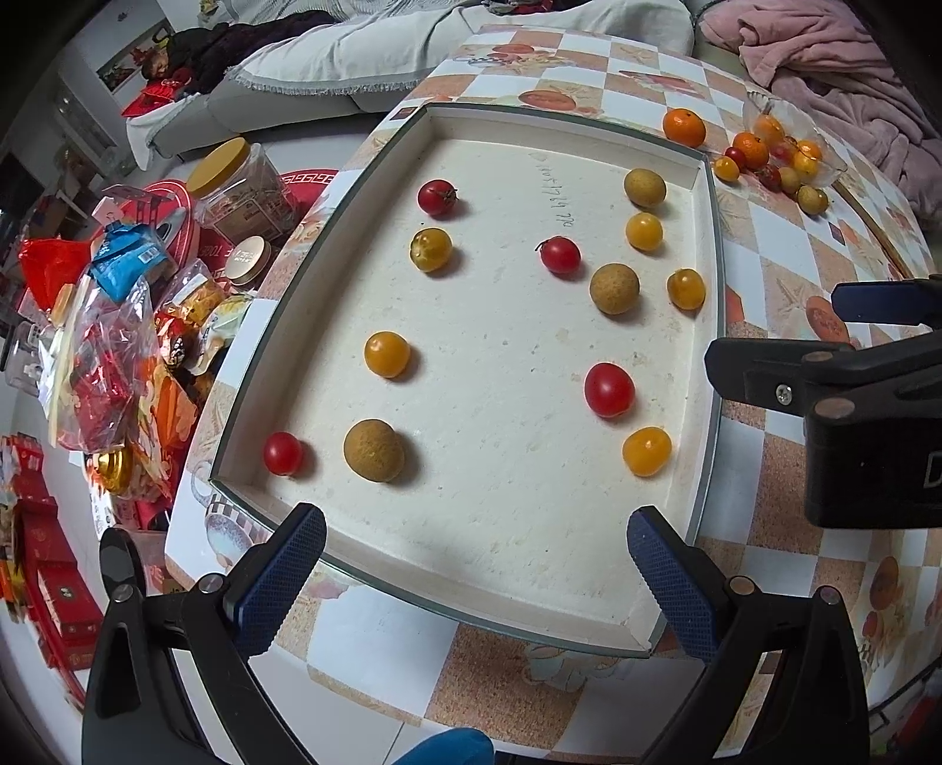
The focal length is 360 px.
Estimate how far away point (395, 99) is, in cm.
81.1
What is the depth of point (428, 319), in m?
0.182
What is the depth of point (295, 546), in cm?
8.3
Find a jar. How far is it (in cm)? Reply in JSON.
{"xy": [240, 192], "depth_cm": 34.2}
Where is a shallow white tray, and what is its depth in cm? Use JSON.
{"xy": [501, 521], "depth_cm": 15.2}
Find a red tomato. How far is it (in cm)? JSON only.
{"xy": [610, 389], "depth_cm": 14.4}
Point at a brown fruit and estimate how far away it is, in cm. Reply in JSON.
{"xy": [374, 455], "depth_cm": 14.5}
